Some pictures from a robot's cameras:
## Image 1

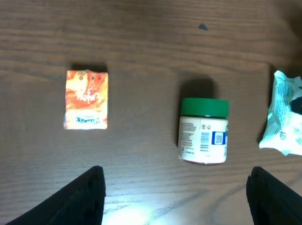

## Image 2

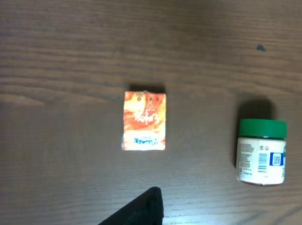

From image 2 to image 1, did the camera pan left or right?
Right.

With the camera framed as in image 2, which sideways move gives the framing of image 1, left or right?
Right.

